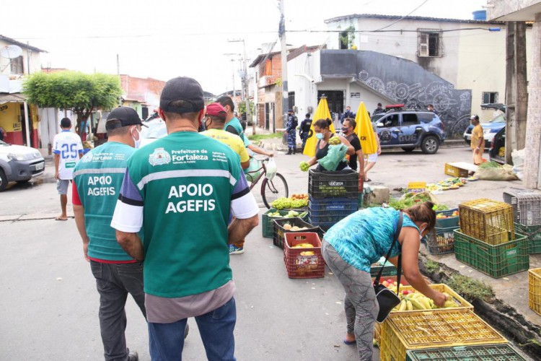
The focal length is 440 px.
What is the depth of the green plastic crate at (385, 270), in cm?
522.3
